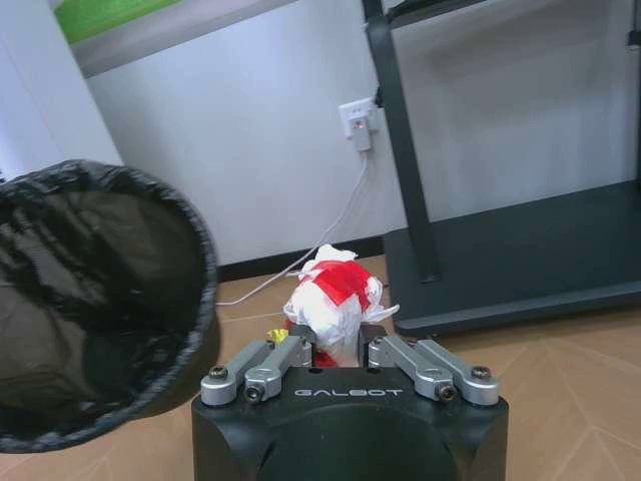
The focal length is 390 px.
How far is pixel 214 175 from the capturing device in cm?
113.0

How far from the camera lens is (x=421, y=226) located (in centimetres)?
76.4

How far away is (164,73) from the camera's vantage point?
1.028 meters

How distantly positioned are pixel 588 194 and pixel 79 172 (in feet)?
3.483

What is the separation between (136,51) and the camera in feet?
3.327

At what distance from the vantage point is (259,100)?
1023mm

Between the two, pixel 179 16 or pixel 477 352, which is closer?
pixel 477 352

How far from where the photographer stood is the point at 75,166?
13.83 inches

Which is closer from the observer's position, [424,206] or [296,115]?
[424,206]

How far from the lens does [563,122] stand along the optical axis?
3.079 feet

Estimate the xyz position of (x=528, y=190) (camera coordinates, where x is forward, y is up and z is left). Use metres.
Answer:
(1.016, 0.135, -0.550)

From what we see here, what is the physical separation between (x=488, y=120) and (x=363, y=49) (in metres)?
0.353

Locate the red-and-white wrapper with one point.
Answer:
[333,300]

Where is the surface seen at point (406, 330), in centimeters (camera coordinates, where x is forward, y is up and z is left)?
(68.6, -15.4, -15.6)

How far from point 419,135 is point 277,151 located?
0.376 metres

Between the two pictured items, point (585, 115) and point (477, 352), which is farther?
point (585, 115)

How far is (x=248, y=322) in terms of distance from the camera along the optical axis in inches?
39.77

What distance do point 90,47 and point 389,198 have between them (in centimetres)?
89.3
